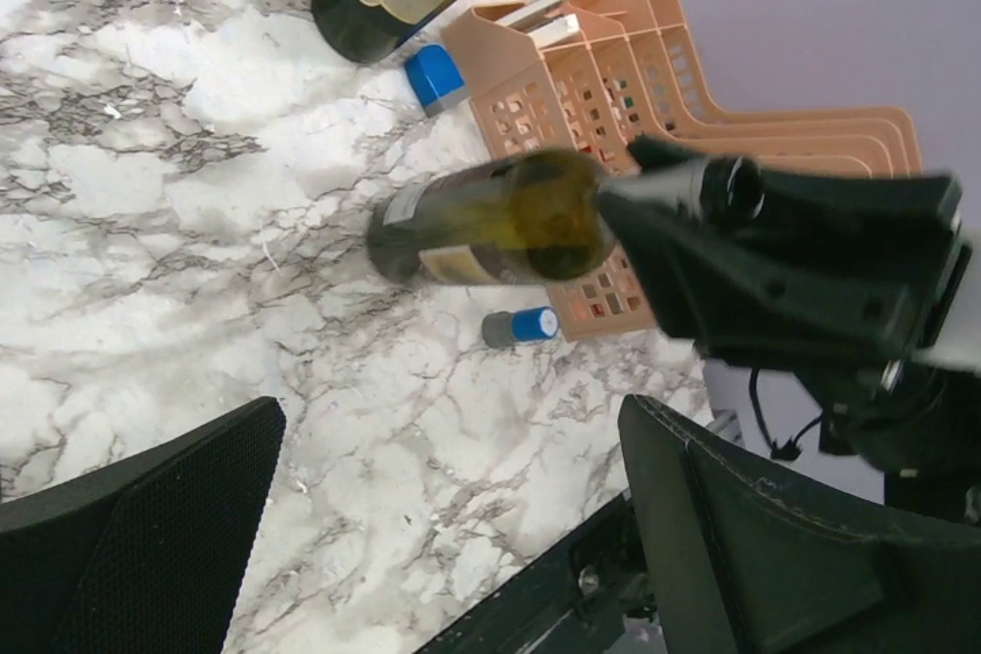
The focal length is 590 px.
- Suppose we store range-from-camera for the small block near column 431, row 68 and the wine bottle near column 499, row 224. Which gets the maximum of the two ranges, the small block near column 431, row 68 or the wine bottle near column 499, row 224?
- the small block
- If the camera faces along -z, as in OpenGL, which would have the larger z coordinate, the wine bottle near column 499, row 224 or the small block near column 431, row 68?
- the wine bottle
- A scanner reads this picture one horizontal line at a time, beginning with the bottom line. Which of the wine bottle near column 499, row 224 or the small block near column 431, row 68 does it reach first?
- the wine bottle
